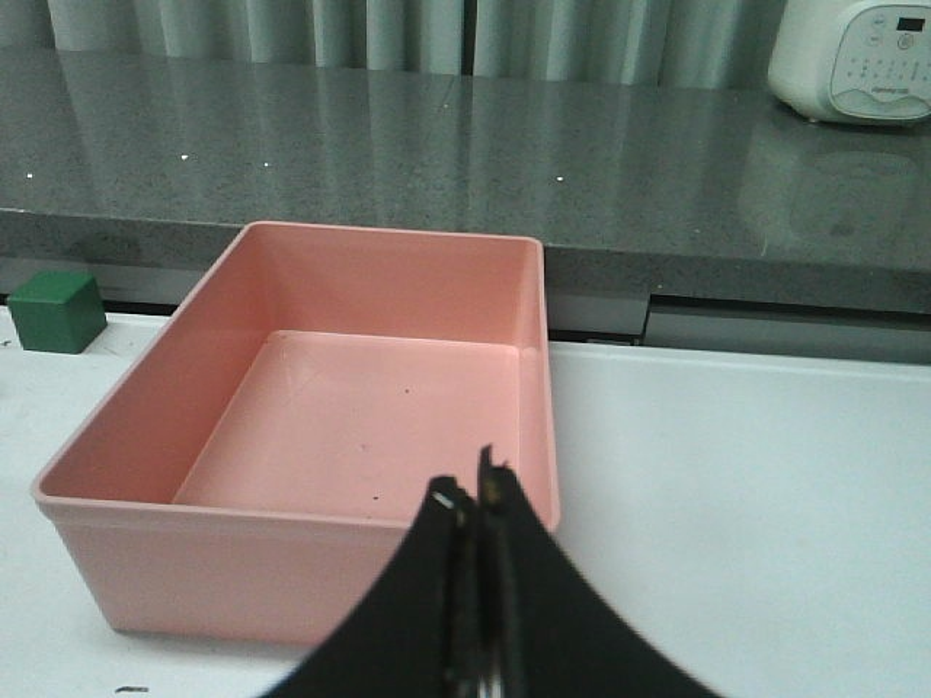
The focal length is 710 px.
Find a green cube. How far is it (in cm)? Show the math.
Pixel: (56, 309)
Edges: (56, 272), (56, 351)
Size in the image = 351 − 272 = 79 px
Physical size ≈ 6.6 cm
Depth = focal length × physical size ÷ size in the image = 710 × 6.6 ÷ 79 = 59.3 cm
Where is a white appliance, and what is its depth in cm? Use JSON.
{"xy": [851, 58], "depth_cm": 84.7}
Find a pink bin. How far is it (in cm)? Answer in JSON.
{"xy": [341, 367], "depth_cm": 58.4}
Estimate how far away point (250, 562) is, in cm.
33.6
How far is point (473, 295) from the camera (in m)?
0.600
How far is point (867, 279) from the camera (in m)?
0.583
